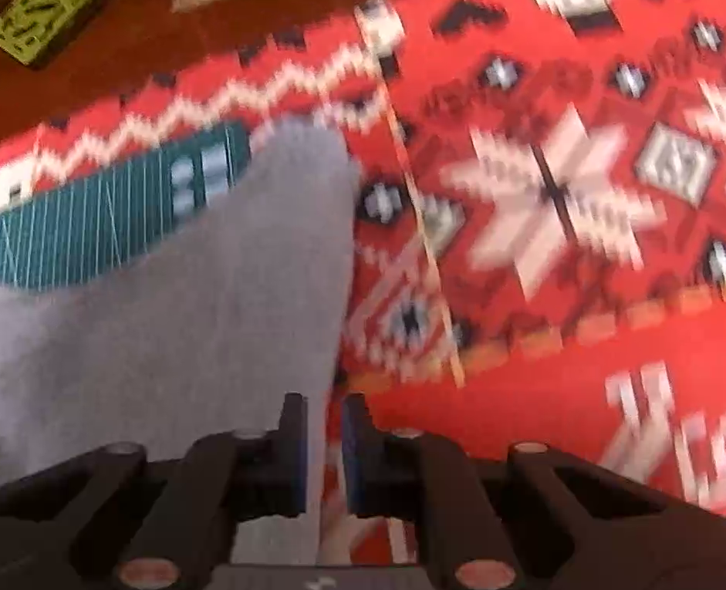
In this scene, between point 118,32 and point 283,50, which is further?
point 118,32

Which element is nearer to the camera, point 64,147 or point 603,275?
point 603,275

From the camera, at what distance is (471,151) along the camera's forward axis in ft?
0.855

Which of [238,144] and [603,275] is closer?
[603,275]

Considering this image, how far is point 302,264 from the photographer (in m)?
0.242

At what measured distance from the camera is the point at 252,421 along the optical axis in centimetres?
22.0

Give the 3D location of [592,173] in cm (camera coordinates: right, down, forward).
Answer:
(10.6, -5.4, 24.3)

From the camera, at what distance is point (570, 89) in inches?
10.33

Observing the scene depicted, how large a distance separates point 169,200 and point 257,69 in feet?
0.310

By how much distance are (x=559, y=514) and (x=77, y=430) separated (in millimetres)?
223

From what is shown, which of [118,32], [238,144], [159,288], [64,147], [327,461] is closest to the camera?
[327,461]

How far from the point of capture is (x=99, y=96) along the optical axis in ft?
3.555

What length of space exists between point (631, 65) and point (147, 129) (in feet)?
0.900

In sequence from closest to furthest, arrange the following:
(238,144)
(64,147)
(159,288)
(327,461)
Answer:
(327,461) < (159,288) < (238,144) < (64,147)

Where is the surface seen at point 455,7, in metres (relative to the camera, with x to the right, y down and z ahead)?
(0.056, -0.164, 0.297)

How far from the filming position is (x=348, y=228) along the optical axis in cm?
24.6

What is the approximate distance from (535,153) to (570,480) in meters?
0.201

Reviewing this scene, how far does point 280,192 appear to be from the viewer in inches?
9.95

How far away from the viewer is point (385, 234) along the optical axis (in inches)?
9.98

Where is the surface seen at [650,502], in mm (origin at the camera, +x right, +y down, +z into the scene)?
(41, 30, 70)

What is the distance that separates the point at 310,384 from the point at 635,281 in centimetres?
14.1

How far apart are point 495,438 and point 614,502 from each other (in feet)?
0.461

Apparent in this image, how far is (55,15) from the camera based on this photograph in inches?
45.41
